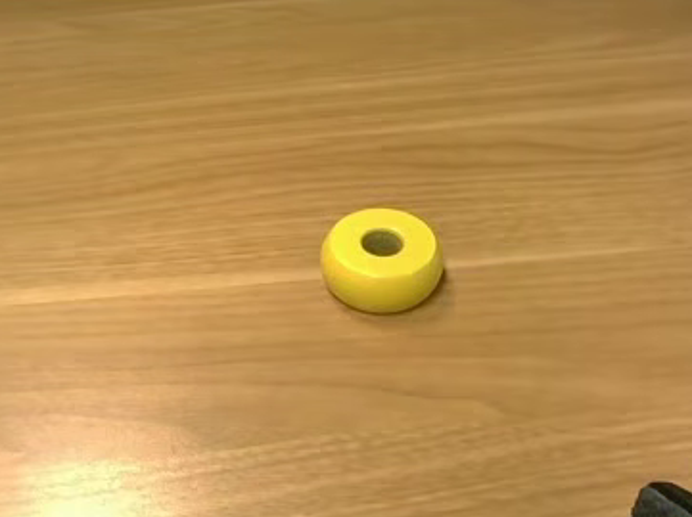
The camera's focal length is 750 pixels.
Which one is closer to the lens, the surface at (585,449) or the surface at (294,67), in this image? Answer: the surface at (585,449)
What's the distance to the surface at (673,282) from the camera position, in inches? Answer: about 12.5 inches
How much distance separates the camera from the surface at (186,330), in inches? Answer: about 11.3 inches
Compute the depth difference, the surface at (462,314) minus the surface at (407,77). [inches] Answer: about -5.7 inches
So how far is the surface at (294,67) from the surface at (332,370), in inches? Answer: about 9.3 inches
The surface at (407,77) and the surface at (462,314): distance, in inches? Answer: about 7.6 inches
